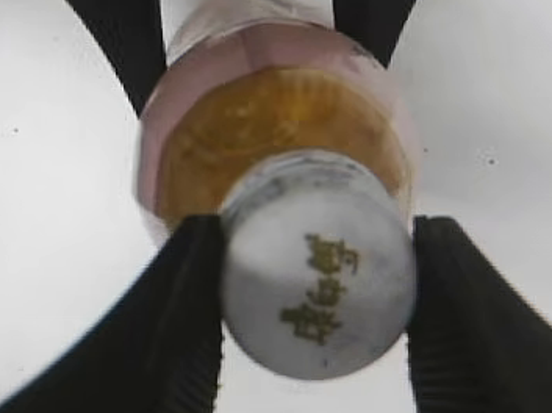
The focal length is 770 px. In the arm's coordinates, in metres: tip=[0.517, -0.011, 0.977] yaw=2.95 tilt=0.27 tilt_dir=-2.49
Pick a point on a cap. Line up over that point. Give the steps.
Cap: pixel (319, 291)
Going straight down, the gripper lands at: (320, 277)
Gap right in the image ≈ -0.003 m
Gap up in the image ≈ 0.005 m
Image right, in the arm's axes = (cos(yaw), sin(yaw)) = (cos(2.95), sin(2.95)) = (-0.982, 0.190)
Image up, in the arm's axes = (-sin(yaw), cos(yaw)) = (-0.190, -0.982)
Move = gap right × image right + gap up × image up = -0.003 × (-0.982, 0.190) + 0.005 × (-0.190, -0.982) = (0.002, -0.005) m
New position = tip + move = (0.517, -0.011) + (0.002, -0.005) = (0.519, -0.016) m
Distance to move = √(0.002² + (-0.005)²) = 0.005 m
Lined up to begin with (within 0.02 m)? 0.005 < 0.02, so yes
